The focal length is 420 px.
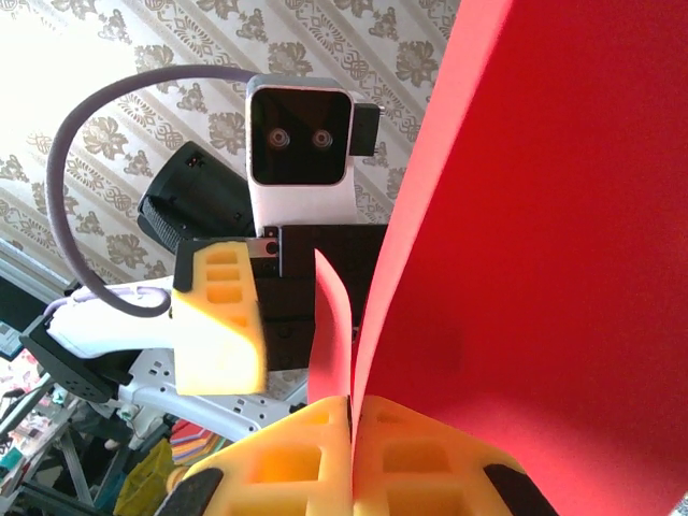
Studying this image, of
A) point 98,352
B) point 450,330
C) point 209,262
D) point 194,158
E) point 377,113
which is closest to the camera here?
point 450,330

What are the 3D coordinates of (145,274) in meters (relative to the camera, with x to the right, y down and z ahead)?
(-0.367, 0.031, 0.761)

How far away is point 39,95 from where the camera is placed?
62.9 centimetres

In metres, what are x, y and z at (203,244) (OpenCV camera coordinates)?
(-0.056, -0.005, 0.163)

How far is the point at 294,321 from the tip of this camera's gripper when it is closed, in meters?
0.108

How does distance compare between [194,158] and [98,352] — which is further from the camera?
[98,352]

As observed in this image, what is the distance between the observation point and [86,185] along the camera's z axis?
693mm

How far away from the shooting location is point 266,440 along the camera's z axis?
7.1cm

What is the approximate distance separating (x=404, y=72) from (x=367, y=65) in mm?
61

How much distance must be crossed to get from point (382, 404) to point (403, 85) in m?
0.667

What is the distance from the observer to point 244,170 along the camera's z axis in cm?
69.9

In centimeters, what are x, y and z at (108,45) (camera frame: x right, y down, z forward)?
(-35.1, -31.1, 61.0)

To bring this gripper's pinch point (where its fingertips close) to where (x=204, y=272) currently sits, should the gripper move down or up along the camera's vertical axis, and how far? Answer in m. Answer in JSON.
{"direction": "up", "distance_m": 0.030}

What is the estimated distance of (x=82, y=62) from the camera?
0.617 metres

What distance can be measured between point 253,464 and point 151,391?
1.418 ft

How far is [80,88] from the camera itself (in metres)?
0.630

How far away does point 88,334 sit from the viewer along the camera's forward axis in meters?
0.385

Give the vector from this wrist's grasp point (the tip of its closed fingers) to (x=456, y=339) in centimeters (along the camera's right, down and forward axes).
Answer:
(3.0, -1.2, 2.7)

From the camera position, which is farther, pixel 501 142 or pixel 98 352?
pixel 98 352

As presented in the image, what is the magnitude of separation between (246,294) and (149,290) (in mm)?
258

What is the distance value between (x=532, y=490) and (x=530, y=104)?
0.075m

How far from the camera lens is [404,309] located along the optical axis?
112mm

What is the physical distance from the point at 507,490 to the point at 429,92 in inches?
27.53

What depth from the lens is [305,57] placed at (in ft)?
2.102

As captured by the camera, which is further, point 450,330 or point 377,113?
point 377,113

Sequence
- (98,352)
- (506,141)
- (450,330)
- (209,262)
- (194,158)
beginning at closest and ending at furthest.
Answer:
(506,141), (450,330), (209,262), (194,158), (98,352)

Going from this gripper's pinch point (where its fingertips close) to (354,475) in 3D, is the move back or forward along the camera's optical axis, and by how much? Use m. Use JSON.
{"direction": "back", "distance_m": 0.031}
